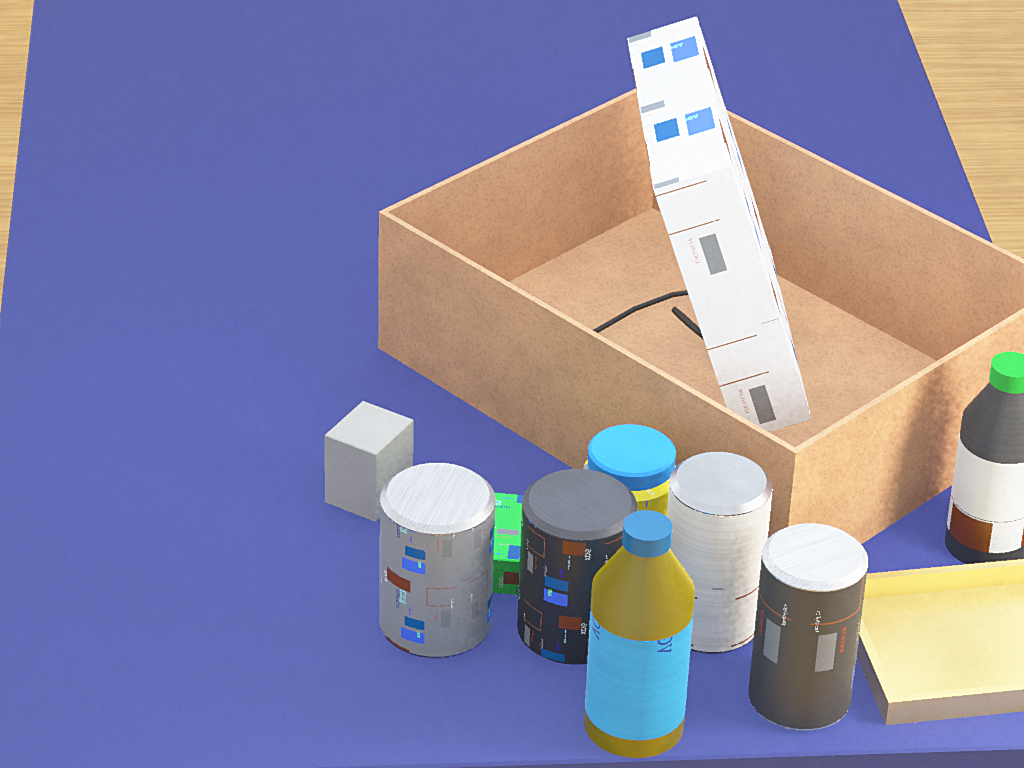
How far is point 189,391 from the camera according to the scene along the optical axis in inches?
86.26

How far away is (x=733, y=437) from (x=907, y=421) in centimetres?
13.2

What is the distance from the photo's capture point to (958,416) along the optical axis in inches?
82.16

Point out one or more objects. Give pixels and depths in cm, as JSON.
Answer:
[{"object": "can", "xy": [807, 626], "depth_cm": 185.2}]

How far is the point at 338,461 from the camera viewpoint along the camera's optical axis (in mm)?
2058

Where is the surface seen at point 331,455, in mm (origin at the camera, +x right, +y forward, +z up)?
(-124, 2059, -49)

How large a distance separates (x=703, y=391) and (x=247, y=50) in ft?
2.056

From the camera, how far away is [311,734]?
1890mm

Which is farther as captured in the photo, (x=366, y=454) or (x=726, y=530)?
(x=366, y=454)

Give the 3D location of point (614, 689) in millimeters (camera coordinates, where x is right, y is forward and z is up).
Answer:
(63, 1853, -189)

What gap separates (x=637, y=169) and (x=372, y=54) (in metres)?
0.346

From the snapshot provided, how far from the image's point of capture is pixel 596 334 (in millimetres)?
2053

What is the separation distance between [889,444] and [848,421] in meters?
0.066

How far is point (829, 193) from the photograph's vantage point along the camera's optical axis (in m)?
2.259

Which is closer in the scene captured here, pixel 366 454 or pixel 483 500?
pixel 483 500

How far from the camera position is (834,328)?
2.278 m

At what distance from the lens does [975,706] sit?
1.918 metres

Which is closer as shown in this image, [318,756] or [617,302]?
[318,756]
